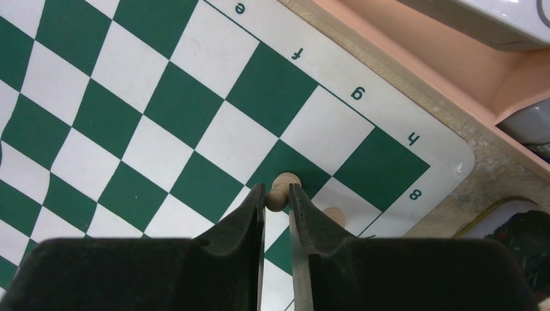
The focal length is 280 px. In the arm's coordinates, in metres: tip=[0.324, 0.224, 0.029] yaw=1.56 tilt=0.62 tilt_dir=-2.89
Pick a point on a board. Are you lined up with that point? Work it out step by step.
Board: at (176, 98)
Spot straight below the gripper: (277, 188)
Error right in the image ≈ -0.060 m
Error up in the image ≈ 0.044 m
Image right, in the arm's axes = (cos(yaw), sin(yaw)) = (cos(1.56), sin(1.56)) = (0.011, 1.000)
Image up, in the arm's axes = (-sin(yaw), cos(yaw)) = (-1.000, 0.011)
Move = error right × image right + error up × image up = -0.060 × (0.011, 1.000) + 0.044 × (-1.000, 0.011) = (-0.045, -0.060) m
Goal = tip + move = (0.324, 0.224) + (-0.045, -0.060) = (0.279, 0.164) m
Distance to move = √((-0.045)² + (-0.060)²) = 0.075 m
Lined up (within 0.02 m)? 0.075 ≥ 0.02, so no
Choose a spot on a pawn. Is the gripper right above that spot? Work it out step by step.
Pawn: at (277, 195)
Spot straight below the gripper: (277, 188)
Error right in the image ≈ 0.003 m
Error up in the image ≈ 0.002 m
Image right, in the arm's axes = (cos(yaw), sin(yaw)) = (cos(1.56), sin(1.56)) = (0.011, 1.000)
Image up, in the arm's axes = (-sin(yaw), cos(yaw)) = (-1.000, 0.011)
Move = error right × image right + error up × image up = 0.003 × (0.011, 1.000) + 0.002 × (-1.000, 0.011) = (-0.002, 0.003) m
Goal = tip + move = (0.324, 0.224) + (-0.002, 0.003) = (0.322, 0.227) m
Distance to move = √((-0.002)² + 0.003²) = 0.004 m
Lined up (within 0.02 m)? 0.004 < 0.02, so yes
